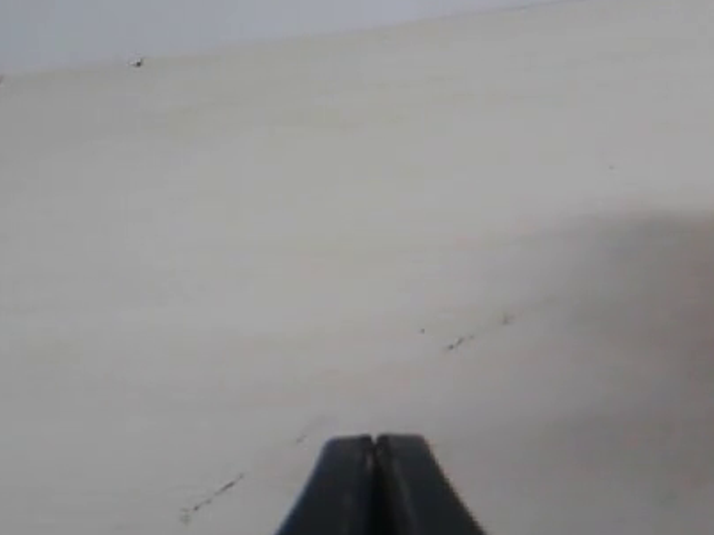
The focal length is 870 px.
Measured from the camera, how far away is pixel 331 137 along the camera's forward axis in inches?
20.80

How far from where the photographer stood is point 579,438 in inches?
12.40

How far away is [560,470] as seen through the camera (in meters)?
0.306

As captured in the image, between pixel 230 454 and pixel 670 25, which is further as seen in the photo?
pixel 670 25

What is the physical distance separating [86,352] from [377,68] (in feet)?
0.967

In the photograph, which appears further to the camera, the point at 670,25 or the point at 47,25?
the point at 47,25

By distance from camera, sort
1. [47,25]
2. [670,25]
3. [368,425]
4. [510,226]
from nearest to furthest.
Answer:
[368,425], [510,226], [670,25], [47,25]

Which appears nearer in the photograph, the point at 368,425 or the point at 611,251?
the point at 368,425

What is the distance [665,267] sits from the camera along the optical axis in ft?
1.258

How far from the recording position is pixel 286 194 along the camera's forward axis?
19.02 inches

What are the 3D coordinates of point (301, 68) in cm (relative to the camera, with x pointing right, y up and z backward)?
(-3.9, 14.0, -61.5)

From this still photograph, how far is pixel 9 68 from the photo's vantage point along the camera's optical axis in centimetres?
68.7

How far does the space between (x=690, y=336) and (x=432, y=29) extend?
359 millimetres

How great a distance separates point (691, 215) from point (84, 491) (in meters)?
0.292

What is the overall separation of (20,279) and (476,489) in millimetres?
274

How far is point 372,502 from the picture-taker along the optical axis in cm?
9.7

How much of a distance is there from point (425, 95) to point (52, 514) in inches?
13.44

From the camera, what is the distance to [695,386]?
1.068 feet

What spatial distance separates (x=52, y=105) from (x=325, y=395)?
15.09 inches

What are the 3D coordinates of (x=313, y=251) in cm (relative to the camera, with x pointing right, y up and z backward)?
(-2.2, 0.8, -43.6)

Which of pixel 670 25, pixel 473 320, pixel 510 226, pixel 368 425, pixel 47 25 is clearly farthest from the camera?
pixel 47 25

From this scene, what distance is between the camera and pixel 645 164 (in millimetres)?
453

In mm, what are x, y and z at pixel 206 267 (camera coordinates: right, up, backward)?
(-75, 0, -439)
